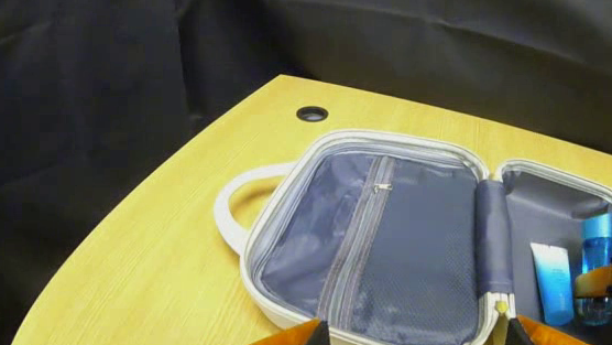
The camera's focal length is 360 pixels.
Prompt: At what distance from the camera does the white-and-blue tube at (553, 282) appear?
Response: The camera is 0.280 metres from the white-and-blue tube at (553, 282).

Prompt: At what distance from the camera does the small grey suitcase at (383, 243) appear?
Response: The camera is 0.315 metres from the small grey suitcase at (383, 243).

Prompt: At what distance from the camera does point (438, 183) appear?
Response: The camera is 0.381 metres from point (438, 183).

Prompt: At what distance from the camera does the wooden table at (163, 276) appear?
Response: The camera is 0.331 metres from the wooden table at (163, 276).

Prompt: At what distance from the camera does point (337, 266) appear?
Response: The camera is 0.295 metres from point (337, 266).

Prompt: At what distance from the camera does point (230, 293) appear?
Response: The camera is 0.318 metres from point (230, 293).

